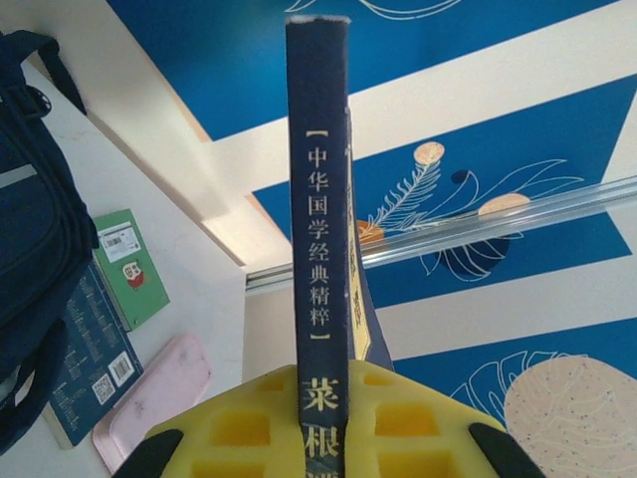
Give an estimate of the distance between pixel (541, 237) and pixel (474, 237). In millimetres, please. A rough figure will do. 127
Pixel (133, 71) or pixel (485, 217): which one is nearer the camera? pixel (133, 71)
Find the student bag and give the pixel. (30, 230)
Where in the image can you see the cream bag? Not in this picture.
